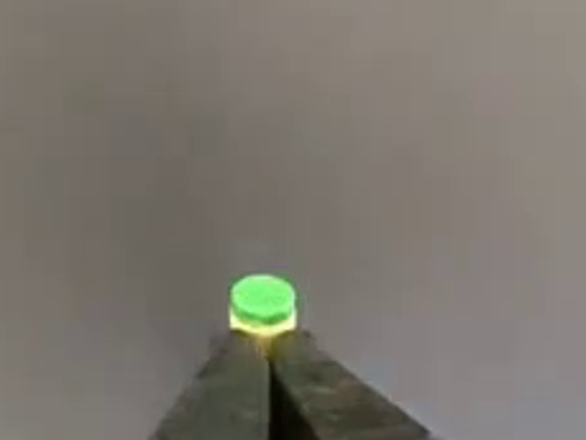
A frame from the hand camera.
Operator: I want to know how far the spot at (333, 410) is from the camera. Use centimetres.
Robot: approximately 8.3 cm
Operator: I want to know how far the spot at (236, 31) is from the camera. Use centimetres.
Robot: approximately 13.4 cm
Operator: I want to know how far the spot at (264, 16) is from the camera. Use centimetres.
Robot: approximately 13.5 cm
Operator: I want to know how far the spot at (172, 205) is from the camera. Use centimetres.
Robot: approximately 13.8 cm
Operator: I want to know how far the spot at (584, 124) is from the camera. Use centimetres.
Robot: approximately 15.0 cm
